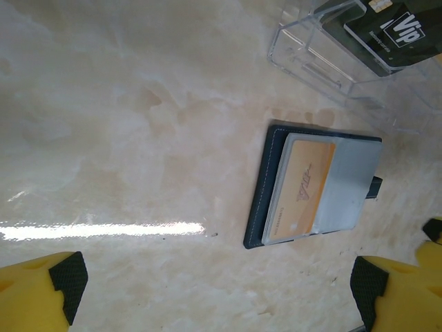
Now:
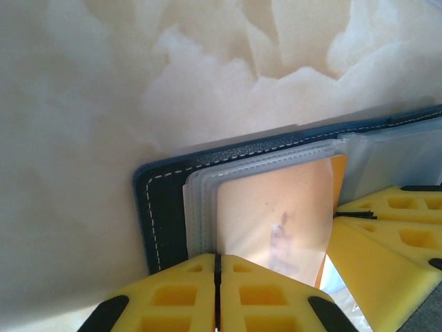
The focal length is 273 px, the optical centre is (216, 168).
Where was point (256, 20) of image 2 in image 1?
[307, 119]
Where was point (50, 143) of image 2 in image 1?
[253, 147]
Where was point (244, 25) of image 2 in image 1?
[304, 120]
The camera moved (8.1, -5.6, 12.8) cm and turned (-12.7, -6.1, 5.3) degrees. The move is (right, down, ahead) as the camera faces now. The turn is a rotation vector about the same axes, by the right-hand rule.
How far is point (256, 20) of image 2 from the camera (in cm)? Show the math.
Match in image 1: (307, 119)
Lens distortion: small
Without the rotation = (307, 119) rotated by (12.7, 6.1, -5.3) degrees = (340, 38)
Disparity in x = 340 - 256 = 84 px
Pixels from centre = 340 - 216 = 124 px
Depth = (focal length * move right - pixels from centre * move ahead) / disparity = (273 * 8.1 - 124 * 12.8) / 84 = (2211.3 - 1587.2) / 84 = 624.1 / 84 = 7.4 cm
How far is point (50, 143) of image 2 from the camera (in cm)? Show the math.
Match in image 1: (253, 147)
Lens distortion: small
Without the rotation = (253, 147) rotated by (12.7, 6.1, -5.3) degrees = (280, 78)
Disparity in x = 280 - 50 = 230 px
Pixels from centre = 280 - 216 = 64 px
Depth = (focal length * move right - pixels from centre * move ahead) / disparity = (273 * 8.1 - 64 * 12.8) / 230 = (2211.3 - 819.2) / 230 = 1392.1 / 230 = 6.1 cm
